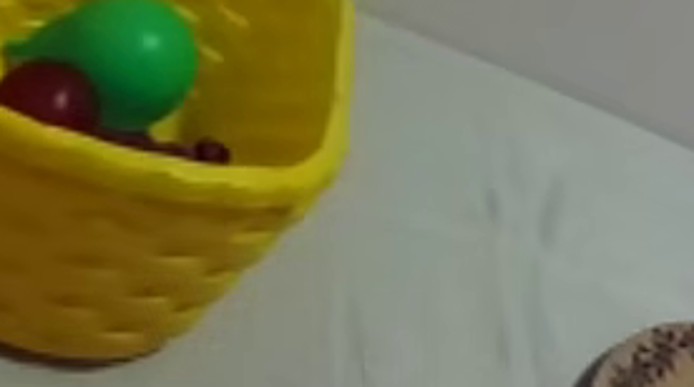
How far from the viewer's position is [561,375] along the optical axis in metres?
0.44

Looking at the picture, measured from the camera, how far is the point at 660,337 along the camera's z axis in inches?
18.50

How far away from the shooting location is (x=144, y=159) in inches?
10.55

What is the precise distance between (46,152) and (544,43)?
1.632ft

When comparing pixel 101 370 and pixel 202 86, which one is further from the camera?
pixel 202 86

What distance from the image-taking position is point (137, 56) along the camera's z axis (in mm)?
414

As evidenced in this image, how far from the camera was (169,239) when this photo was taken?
11.49 inches

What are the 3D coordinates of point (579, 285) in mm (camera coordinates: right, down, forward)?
(124, 49, 507)

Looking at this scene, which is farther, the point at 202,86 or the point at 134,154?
the point at 202,86

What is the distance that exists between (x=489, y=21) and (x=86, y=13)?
1.137ft

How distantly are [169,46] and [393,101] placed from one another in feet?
0.65

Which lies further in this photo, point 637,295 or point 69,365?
point 637,295

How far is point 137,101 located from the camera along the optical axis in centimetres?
41.9

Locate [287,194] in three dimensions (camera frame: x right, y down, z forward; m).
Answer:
(-0.018, 0.000, 0.289)

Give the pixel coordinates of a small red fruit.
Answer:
(44,94)

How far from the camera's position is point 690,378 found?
459mm

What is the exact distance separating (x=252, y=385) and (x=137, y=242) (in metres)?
0.10

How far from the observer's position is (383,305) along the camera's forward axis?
0.44 m

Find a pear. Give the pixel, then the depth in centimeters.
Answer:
[126, 56], 41.3 centimeters
